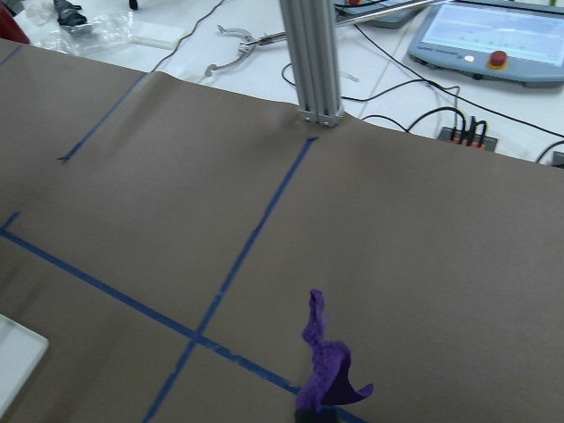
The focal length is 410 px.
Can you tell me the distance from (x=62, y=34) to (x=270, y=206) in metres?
0.972

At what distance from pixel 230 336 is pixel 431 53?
68.3 centimetres

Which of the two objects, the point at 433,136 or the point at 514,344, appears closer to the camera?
the point at 514,344

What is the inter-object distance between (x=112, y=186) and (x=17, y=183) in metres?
0.193

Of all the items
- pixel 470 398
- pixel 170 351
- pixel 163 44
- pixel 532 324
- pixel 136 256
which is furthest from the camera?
pixel 163 44

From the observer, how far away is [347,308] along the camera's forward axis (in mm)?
496

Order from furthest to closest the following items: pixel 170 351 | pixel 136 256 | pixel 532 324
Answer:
pixel 136 256 > pixel 170 351 > pixel 532 324

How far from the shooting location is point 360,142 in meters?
0.635

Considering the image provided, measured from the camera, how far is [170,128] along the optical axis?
73.2 centimetres

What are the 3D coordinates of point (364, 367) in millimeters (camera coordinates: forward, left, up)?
(455, -91, -172)

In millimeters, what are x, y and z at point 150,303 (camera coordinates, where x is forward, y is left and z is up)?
(547, 174, -122)

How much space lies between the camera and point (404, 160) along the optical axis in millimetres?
601

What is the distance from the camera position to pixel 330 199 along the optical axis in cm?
58.7

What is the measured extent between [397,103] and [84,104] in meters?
0.621

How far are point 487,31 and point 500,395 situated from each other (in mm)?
722

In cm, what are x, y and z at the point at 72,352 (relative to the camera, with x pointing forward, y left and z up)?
(52.8, 26.8, -18.0)

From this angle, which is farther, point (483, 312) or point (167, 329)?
point (167, 329)

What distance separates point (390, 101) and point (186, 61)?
0.511 meters

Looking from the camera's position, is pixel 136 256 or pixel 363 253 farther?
pixel 136 256

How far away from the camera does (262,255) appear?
0.556 metres

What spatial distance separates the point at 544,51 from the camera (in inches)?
30.64

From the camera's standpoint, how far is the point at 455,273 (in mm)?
495

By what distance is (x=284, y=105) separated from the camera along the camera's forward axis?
28.02 inches
